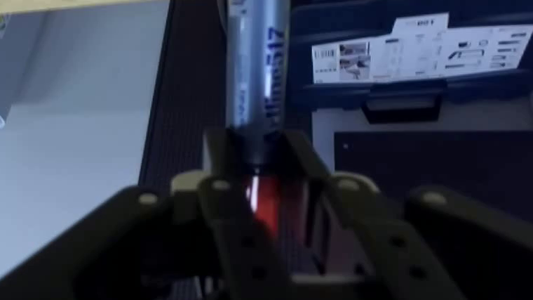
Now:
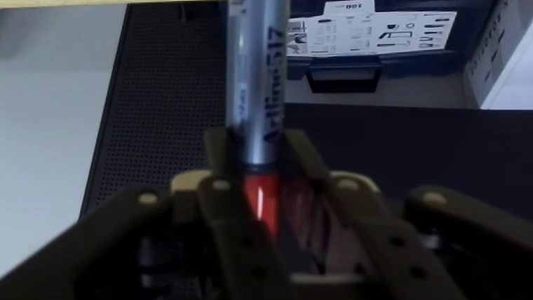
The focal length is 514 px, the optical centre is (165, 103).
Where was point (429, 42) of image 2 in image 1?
[501, 61]
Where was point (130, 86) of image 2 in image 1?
[172, 123]
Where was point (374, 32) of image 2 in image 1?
[444, 52]
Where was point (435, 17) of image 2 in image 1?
[510, 32]
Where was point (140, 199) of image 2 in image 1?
on the gripper
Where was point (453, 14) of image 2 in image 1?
[531, 28]
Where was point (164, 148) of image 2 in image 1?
hidden
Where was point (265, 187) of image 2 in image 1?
moved
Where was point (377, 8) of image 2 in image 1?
[450, 24]
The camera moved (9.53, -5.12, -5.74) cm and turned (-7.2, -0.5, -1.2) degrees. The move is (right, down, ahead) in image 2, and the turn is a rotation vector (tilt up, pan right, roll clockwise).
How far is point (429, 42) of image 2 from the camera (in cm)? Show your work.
In image 1: (501, 61)
Lens distortion: small
Corrected for the turn = (501, 61) rotated by (7.2, 0.5, 1.2) degrees = (515, 2)
Parallax in x = 515 - 429 = 86 px
Pixels from centre = 515 - 165 = 350 px
Depth = (focal length · move right - pixels from centre · move ahead) / parallax = (514 · 9.53 - 350 · (-5.74)) / 86 = (4898.42 - (-2009)) / 86 = 6907.42 / 86 = 80.3 cm
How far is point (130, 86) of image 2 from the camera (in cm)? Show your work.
In image 1: (172, 123)
Lens distortion: small
Corrected for the turn = (172, 123) rotated by (7.2, 0.5, 1.2) degrees = (177, 58)
Parallax in x = 177 - 130 = 47 px
Pixels from centre = 177 - 165 = 12 px
Depth = (focal length · move right - pixels from centre · move ahead) / parallax = (514 · 9.53 - 12 · (-5.74)) / 47 = (4898.42 - (-68.88)) / 47 = 4967.3 / 47 = 105.7 cm
